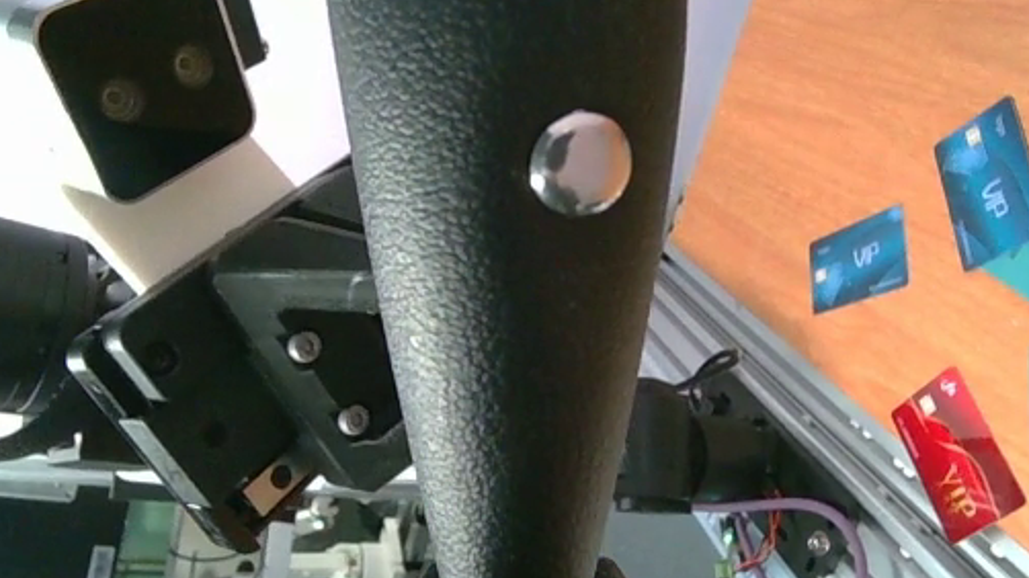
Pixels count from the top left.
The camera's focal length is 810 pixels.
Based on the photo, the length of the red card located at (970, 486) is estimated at 8.2 centimeters.
